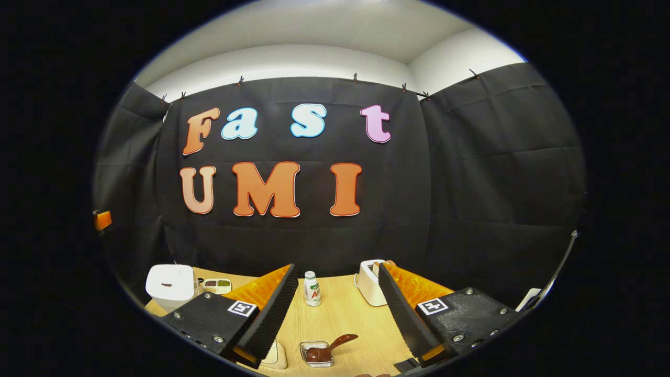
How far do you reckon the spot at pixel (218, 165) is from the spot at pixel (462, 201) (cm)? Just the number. 139.1
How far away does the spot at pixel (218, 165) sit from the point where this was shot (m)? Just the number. 0.754
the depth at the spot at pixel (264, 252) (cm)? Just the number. 79.3
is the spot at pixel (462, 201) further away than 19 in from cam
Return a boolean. True
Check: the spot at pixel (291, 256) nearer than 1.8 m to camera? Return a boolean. True
